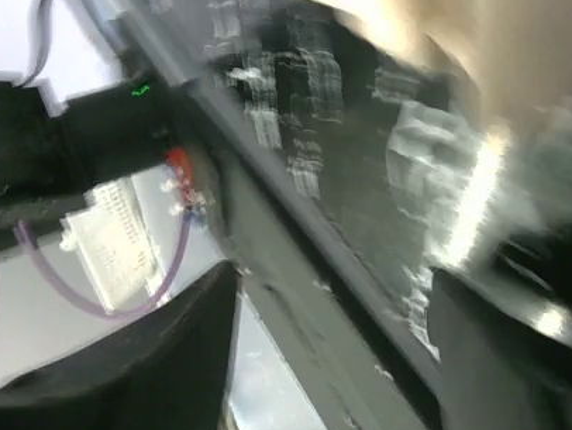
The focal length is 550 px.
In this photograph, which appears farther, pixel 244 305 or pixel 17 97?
pixel 244 305

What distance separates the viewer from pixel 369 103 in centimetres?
16.4

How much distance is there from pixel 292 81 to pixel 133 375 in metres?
0.150

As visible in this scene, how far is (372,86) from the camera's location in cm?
15.9

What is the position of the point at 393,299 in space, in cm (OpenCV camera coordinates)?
(3.9, 3.1, 19.8)

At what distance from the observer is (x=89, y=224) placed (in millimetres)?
941

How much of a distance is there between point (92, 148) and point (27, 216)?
5.7cm

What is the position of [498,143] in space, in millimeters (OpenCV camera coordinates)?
(48, -16, 120)

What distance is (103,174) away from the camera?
37.1 cm

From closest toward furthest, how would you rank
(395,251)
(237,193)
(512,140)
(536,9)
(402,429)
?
(536,9) → (512,140) → (395,251) → (402,429) → (237,193)

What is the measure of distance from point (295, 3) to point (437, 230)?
90 millimetres

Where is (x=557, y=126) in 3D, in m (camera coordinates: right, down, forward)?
(0.053, -0.017, 0.103)

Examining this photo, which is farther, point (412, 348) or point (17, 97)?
point (17, 97)

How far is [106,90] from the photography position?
1.248ft

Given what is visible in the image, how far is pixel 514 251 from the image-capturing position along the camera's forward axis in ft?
0.423

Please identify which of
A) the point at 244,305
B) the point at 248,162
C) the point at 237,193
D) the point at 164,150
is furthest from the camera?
the point at 244,305

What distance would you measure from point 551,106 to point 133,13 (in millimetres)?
370

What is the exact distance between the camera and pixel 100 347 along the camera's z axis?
94 millimetres

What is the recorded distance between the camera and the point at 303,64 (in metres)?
0.194

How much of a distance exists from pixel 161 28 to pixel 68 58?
14.44 inches

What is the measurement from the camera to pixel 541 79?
0.095 meters

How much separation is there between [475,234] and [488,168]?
2.2 cm

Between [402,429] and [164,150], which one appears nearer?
[402,429]
